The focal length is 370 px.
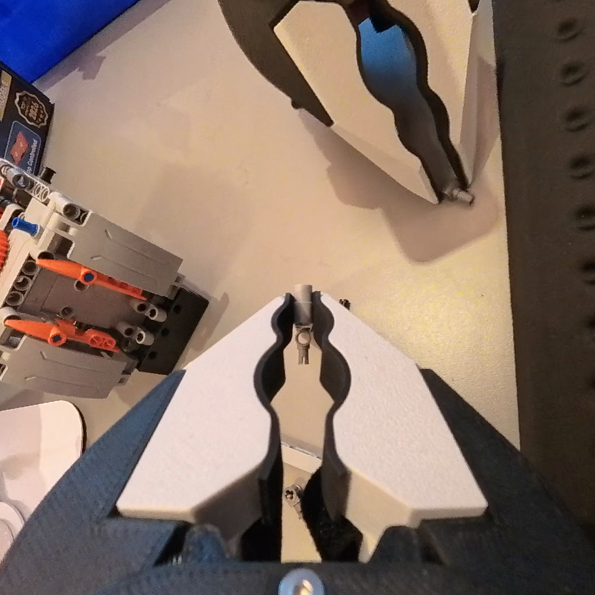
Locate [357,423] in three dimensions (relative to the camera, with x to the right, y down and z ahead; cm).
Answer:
(1.3, 2.8, 7.6)

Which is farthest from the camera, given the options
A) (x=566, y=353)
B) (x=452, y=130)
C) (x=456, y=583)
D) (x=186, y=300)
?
(x=186, y=300)

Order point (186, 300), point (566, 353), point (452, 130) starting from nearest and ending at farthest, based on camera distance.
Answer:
point (566, 353)
point (452, 130)
point (186, 300)

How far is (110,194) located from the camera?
0.329m

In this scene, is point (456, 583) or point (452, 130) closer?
point (456, 583)

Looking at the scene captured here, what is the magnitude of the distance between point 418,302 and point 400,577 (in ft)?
0.484

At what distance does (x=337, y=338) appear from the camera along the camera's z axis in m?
0.105

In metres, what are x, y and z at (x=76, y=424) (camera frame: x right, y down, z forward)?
(-0.161, 0.095, 0.265)

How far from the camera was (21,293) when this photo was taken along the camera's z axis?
0.176m

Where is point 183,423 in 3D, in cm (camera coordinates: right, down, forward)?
(-2.4, 2.8, 7.7)

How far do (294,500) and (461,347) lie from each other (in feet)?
0.361

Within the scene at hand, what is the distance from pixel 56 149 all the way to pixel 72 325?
280mm

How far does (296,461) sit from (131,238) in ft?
0.447

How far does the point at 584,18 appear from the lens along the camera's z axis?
0.165 metres

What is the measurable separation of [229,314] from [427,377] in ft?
0.536

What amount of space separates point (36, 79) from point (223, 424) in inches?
21.33

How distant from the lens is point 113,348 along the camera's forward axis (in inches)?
8.42

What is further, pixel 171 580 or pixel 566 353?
pixel 566 353

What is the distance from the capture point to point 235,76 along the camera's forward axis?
296 mm

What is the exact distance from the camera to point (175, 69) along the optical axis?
0.334 m

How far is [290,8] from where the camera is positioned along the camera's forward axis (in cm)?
15.4

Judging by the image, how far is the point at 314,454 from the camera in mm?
183
